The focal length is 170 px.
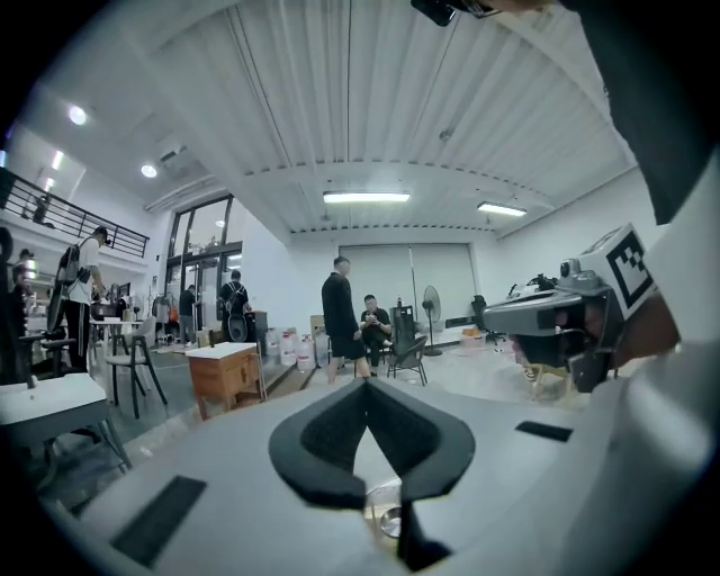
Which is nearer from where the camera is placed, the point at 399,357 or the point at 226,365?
the point at 226,365

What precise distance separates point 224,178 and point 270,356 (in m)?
2.949

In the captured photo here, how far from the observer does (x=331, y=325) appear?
1822 millimetres

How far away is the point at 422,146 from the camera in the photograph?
1598mm

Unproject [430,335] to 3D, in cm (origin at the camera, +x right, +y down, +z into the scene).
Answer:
(139.9, 98.3, 331.8)

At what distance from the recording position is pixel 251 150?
139.3 cm

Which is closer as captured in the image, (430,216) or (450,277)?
(430,216)

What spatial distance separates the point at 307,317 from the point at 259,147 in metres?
3.083

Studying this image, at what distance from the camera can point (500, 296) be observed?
12.108 ft

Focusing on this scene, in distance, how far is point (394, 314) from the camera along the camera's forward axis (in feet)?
10.590

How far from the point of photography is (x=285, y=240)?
3.458m

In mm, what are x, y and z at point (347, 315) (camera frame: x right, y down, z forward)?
(-170, 291, 1802)

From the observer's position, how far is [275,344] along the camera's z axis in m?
2.950

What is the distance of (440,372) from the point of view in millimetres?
2250

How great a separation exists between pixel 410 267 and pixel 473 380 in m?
2.688

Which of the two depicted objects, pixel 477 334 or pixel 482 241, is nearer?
pixel 477 334

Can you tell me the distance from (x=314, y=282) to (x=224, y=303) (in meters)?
1.819
